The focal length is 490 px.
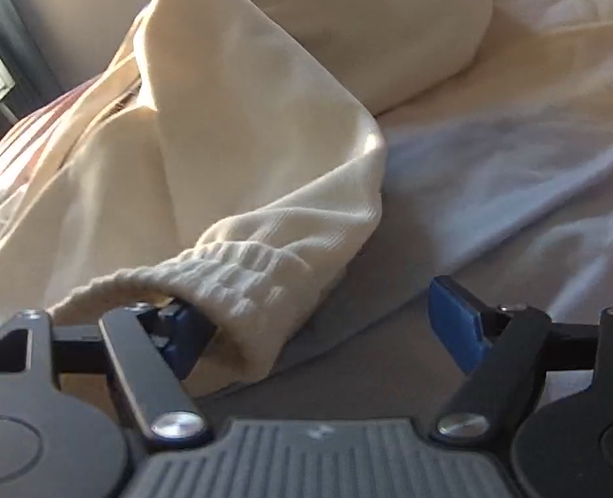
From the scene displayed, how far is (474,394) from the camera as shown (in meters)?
0.069

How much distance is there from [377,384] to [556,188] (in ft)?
0.382

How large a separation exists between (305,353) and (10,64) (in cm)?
189.4

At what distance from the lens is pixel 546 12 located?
1.035ft

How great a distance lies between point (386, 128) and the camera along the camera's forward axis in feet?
0.977

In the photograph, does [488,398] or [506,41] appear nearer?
[488,398]

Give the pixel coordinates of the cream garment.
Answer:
(262, 77)

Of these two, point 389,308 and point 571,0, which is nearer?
point 389,308

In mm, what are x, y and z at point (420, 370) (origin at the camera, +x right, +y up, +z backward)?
(43, -48, -181)

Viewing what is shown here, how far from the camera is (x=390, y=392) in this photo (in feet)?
0.591

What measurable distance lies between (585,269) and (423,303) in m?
0.068

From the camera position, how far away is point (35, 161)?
51.3cm

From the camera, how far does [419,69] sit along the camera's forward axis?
30.1cm

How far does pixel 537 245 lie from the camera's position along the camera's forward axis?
184 millimetres

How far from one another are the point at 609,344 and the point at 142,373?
80 millimetres

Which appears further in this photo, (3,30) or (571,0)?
(3,30)

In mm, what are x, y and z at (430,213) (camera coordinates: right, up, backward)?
(59, 16, -228)

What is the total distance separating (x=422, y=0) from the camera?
288mm
